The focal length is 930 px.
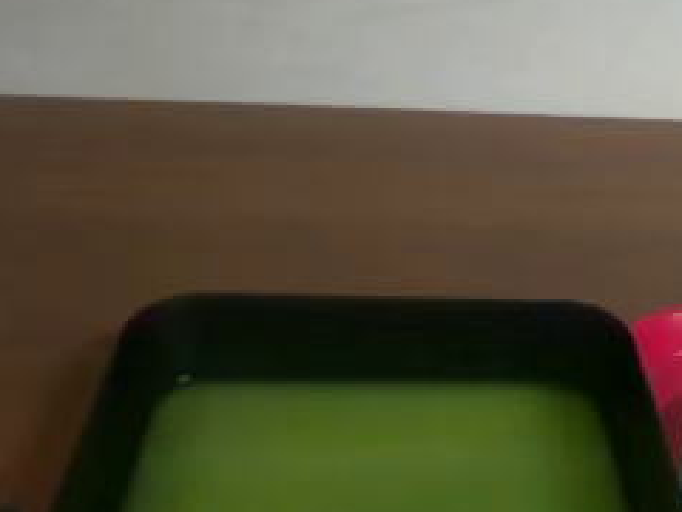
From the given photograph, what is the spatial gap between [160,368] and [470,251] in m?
0.17

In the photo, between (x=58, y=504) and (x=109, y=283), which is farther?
(x=109, y=283)

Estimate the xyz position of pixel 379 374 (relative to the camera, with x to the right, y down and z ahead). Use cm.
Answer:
(1.7, 4.7, 37.5)

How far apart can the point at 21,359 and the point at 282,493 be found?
0.442 feet

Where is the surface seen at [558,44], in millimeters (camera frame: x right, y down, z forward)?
(147, -143, 602)

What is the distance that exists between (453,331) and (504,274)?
0.09 meters

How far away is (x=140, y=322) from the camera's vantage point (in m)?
0.36

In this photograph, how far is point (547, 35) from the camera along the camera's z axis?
23.59 inches

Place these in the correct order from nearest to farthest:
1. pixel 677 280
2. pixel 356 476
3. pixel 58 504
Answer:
pixel 58 504 < pixel 356 476 < pixel 677 280

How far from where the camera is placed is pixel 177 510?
1.061 ft

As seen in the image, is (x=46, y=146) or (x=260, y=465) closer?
(x=260, y=465)

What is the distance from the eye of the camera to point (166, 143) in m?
0.58

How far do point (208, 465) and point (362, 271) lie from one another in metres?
0.14

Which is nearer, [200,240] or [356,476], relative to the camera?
[356,476]

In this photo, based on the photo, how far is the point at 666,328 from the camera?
392 mm

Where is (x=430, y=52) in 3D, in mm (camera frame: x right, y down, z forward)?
(61, -136, 612)

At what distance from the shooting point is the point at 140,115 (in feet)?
2.02

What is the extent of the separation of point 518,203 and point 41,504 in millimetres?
292

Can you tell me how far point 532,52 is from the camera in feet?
1.99

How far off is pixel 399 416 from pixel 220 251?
0.15 meters

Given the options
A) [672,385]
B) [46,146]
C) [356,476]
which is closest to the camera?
[356,476]

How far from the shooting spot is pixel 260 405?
36.6cm

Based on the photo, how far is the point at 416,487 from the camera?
32.8 cm
